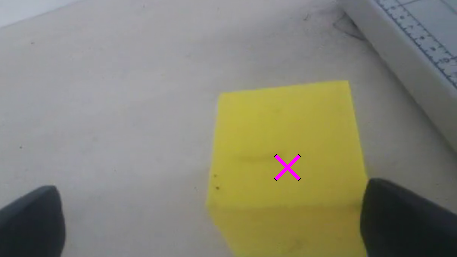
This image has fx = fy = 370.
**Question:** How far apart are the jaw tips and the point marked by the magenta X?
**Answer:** approx. 1.6 inches

